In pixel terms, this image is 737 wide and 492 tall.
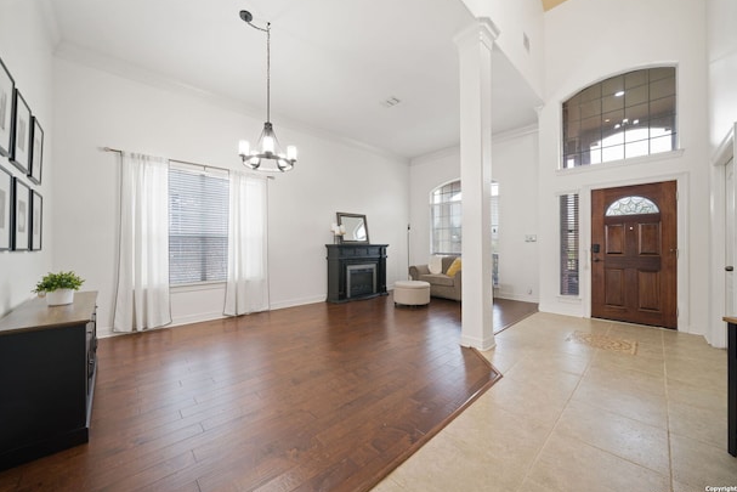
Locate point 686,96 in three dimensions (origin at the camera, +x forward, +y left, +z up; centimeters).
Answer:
(357, -396, 186)

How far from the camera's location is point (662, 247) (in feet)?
12.4

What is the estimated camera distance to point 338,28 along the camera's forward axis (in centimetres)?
307

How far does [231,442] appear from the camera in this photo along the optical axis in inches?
66.4

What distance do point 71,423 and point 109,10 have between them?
3626mm

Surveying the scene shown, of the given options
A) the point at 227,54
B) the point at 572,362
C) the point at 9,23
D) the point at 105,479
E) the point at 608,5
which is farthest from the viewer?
the point at 608,5

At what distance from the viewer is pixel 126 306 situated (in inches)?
142

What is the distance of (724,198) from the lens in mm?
3050

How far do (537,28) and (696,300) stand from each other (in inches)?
173

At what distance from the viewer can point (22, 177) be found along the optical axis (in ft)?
7.29

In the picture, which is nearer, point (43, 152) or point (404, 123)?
point (43, 152)

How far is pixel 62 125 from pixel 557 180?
666 centimetres

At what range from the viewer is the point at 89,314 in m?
1.82

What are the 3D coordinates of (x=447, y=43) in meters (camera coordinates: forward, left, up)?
(3.31, -0.92, 2.36)

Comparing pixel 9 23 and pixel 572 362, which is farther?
pixel 572 362

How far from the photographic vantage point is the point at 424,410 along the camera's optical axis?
2006 millimetres

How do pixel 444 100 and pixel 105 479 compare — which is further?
pixel 444 100

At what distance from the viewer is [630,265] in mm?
4033

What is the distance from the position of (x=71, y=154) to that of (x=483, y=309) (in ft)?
16.3

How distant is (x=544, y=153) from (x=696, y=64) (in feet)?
5.89

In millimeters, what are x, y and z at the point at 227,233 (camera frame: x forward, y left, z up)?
(4551, 2227, 198)

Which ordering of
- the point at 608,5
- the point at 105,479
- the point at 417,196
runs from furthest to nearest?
the point at 417,196
the point at 608,5
the point at 105,479

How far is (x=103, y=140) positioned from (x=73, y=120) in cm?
31
